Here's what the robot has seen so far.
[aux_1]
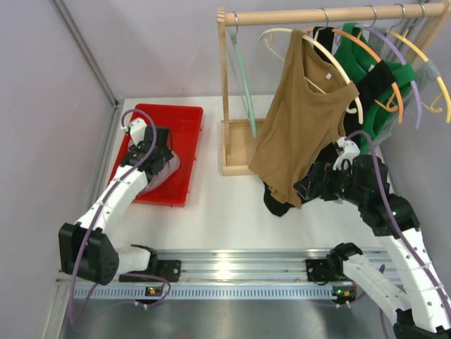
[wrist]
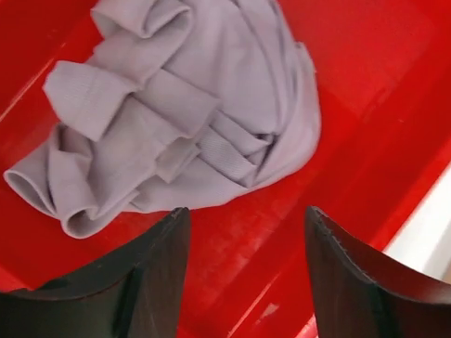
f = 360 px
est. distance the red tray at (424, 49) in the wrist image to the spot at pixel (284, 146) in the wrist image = 169 mm
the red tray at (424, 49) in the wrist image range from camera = 311 mm
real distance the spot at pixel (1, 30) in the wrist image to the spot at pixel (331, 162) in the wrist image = 254 mm
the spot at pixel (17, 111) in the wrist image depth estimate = 284 mm
